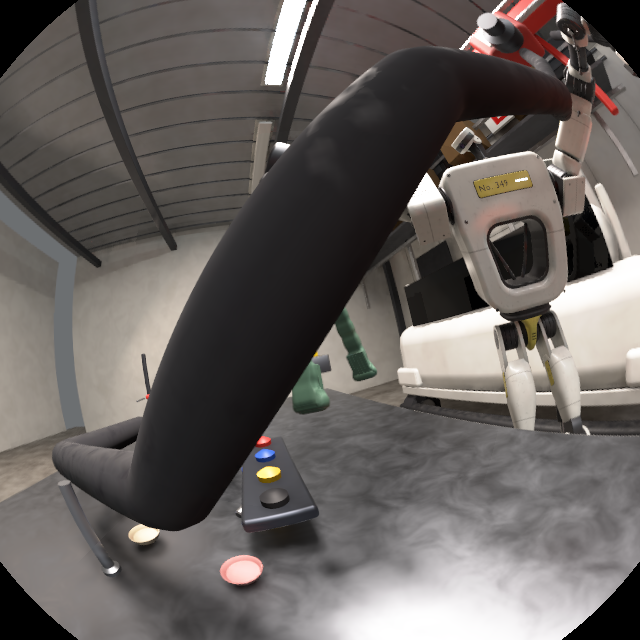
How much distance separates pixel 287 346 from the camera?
92 millimetres

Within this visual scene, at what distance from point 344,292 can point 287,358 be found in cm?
3.6

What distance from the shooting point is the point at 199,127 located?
2178mm

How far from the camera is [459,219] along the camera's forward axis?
0.600 m

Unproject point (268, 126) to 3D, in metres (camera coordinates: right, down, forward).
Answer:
(-0.667, -2.508, 2.379)

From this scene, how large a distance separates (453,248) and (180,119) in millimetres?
4600

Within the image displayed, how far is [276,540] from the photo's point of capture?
21.2 cm

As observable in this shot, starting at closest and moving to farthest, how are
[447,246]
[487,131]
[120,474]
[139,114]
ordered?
[120,474]
[139,114]
[487,131]
[447,246]

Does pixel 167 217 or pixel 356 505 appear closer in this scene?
pixel 356 505

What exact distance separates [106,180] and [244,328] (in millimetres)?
4506

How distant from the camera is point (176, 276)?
4303 millimetres

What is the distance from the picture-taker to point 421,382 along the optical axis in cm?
198.1

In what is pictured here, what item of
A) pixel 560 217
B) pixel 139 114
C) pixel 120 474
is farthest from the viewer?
pixel 139 114

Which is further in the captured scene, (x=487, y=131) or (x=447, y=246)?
(x=447, y=246)

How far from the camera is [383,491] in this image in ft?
0.959

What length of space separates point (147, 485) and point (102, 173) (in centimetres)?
439.6

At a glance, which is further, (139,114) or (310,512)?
(139,114)

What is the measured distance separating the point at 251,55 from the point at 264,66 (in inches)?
8.51

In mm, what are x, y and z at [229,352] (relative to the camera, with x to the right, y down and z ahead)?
(-34, 12, 85)

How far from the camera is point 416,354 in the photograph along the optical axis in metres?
1.999

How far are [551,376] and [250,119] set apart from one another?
142.34 inches

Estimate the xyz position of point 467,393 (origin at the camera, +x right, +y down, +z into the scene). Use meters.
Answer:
(1.049, 0.523, 1.444)

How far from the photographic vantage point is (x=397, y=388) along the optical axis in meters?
4.310
